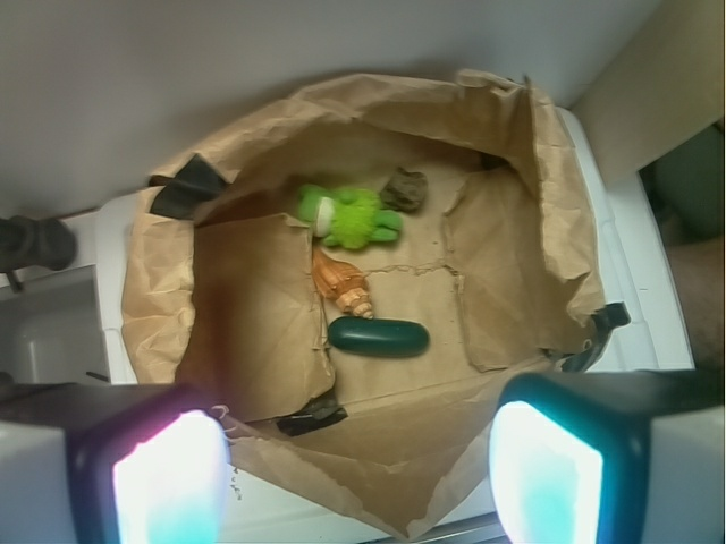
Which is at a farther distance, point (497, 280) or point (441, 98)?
point (497, 280)

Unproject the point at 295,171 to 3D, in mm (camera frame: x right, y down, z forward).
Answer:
(-38, -81, 286)

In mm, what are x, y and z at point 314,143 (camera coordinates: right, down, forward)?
(-22, -99, 274)

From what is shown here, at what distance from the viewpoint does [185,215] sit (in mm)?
181

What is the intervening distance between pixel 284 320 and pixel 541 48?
252 millimetres

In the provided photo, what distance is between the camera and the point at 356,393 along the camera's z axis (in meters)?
0.27

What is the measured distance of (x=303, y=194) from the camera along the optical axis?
0.882 ft

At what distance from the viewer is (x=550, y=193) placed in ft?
0.61

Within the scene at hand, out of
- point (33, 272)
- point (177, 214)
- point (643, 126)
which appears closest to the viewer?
point (177, 214)

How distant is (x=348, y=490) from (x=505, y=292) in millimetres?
191

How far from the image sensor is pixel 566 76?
0.26 metres

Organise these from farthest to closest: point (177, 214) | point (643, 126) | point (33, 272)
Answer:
point (33, 272), point (643, 126), point (177, 214)

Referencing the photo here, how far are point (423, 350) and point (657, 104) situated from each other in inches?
8.87

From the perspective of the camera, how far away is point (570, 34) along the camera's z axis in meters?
0.21

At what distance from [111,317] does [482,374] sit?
291mm

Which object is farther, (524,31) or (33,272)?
(33,272)

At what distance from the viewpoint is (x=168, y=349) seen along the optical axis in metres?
0.17

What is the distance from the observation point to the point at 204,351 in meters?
0.27

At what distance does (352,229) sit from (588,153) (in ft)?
0.68

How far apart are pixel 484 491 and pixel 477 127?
24.8 cm

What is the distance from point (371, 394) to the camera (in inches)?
10.72

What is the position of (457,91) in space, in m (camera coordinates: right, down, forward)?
(0.065, -0.108, 0.212)

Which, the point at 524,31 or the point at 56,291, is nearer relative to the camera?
the point at 524,31
